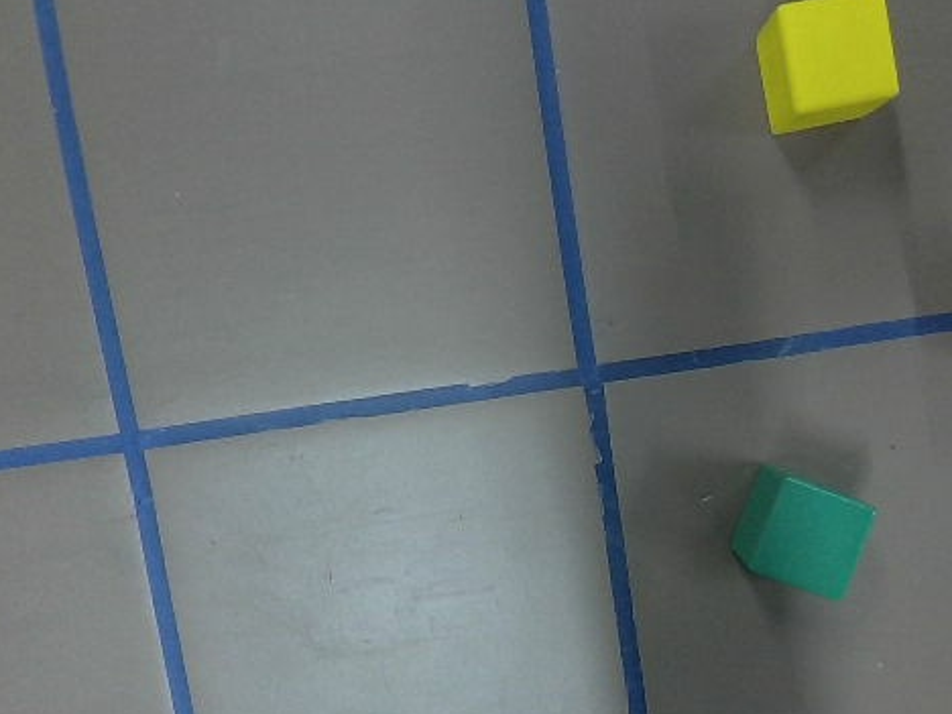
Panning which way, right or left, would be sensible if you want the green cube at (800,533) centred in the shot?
right
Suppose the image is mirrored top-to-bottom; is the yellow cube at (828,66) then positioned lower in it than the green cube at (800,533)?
yes
